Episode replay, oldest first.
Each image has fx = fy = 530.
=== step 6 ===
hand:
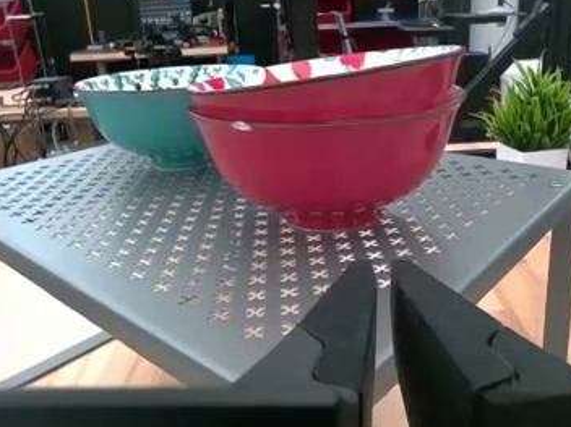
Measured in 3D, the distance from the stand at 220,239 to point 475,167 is 155mm.
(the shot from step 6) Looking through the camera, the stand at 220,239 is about 227mm away.
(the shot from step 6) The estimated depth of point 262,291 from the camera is 182mm.
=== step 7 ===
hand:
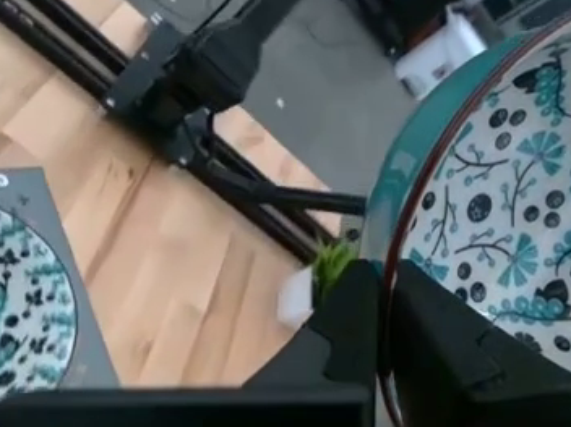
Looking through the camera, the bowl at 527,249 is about 161mm away.
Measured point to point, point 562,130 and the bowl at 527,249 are 39mm apart.
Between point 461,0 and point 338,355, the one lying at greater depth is point 461,0.
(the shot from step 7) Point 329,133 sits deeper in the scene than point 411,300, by 2816mm.
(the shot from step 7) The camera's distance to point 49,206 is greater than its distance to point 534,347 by 204mm.
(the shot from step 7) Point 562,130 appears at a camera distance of 152mm.
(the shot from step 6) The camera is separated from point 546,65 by 700mm.
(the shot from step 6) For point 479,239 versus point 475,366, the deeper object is point 479,239.
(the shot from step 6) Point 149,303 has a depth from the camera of 184mm.
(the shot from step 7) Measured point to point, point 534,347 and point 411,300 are 94mm apart.
